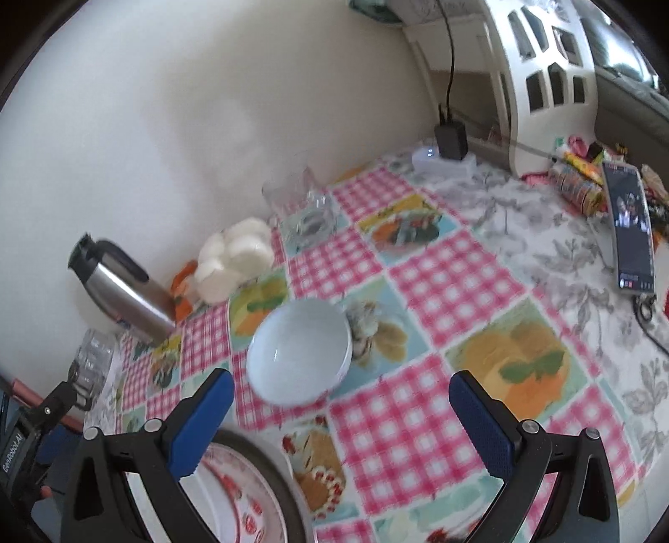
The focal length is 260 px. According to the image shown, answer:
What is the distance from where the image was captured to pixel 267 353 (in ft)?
0.854

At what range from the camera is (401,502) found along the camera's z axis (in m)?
0.145

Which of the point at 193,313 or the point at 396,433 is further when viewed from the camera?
the point at 193,313

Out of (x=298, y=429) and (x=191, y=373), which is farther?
(x=191, y=373)

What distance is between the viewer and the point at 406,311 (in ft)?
0.880

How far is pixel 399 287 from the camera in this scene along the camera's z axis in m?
0.292

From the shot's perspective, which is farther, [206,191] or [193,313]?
[206,191]

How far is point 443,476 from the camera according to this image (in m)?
0.148

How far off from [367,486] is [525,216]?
371 mm

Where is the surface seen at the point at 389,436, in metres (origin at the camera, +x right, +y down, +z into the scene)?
(0.049, 0.145, 0.191)

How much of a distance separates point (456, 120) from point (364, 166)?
0.234m

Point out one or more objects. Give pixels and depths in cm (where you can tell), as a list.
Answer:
- phone [633,230]
- checked tablecloth [419,423]: 18.9 cm
- white shelf [545,62]
- charger [450,140]: 34.1 cm
- glass mug [301,209]

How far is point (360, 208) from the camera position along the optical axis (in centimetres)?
42.7

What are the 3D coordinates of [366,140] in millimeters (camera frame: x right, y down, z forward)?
(71, -302, 532)

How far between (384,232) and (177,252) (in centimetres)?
49.4

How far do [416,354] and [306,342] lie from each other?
0.113 metres

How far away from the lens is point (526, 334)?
19.3cm

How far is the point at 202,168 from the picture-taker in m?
0.464
